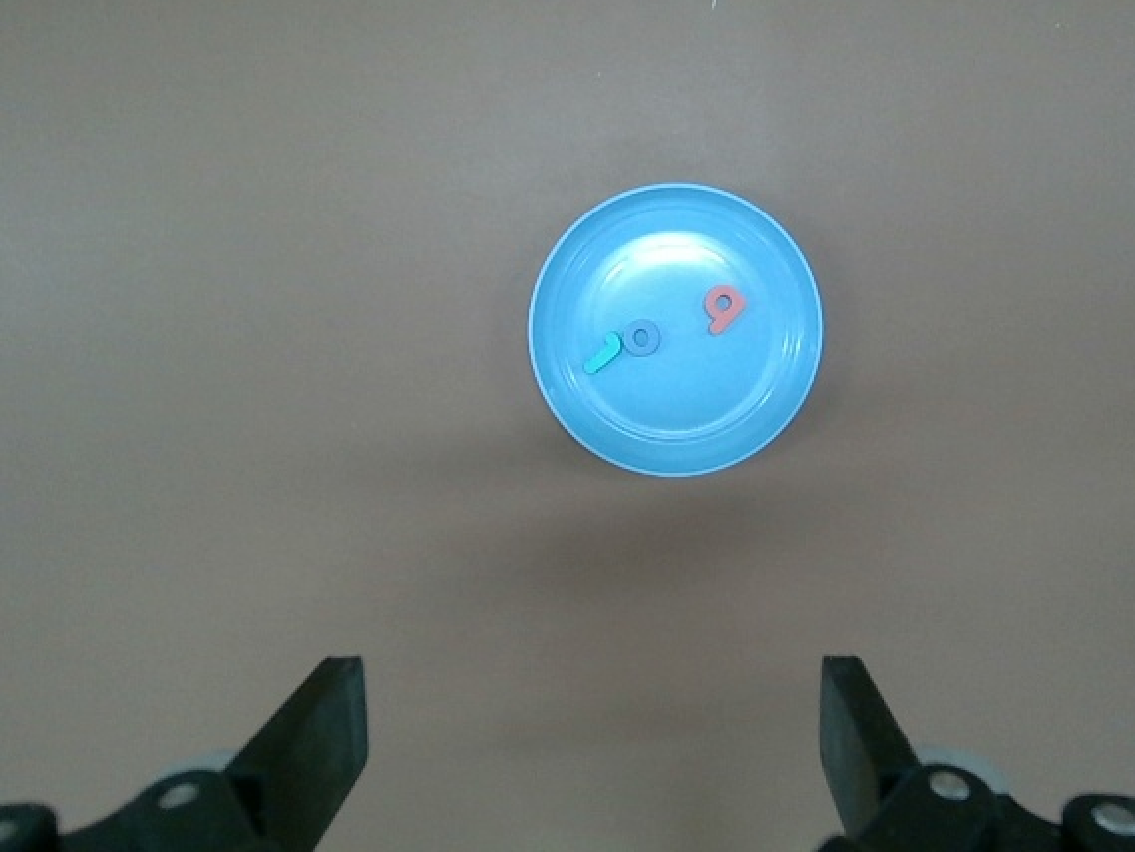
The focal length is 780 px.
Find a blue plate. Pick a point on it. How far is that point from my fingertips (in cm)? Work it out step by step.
Where the fingertips would meet: pixel (596, 674), depth ≈ 16.4 cm
Blue plate: pixel (679, 426), depth ≈ 54.1 cm
Ahead = object depth − fingertip depth = 54.1 − 16.4 = 37.7 cm
Right of the fingertips ≈ 3.5 cm
Down from the fingertips ≈ -3.1 cm
Distance = √(ahead² + right² + down²) = √(37.7² + 3.5² + (-3.1)²) = 38.0 cm
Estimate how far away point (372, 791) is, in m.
0.587
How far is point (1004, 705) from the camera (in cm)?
58.3
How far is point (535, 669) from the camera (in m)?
0.575
